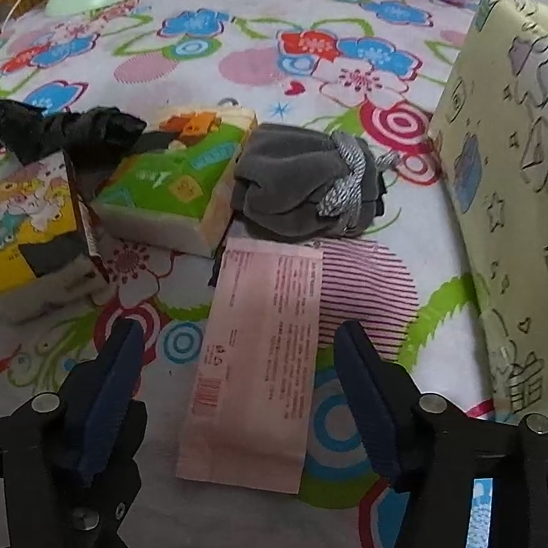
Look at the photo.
The pink packet width? A rough figure will do.
4 cm.
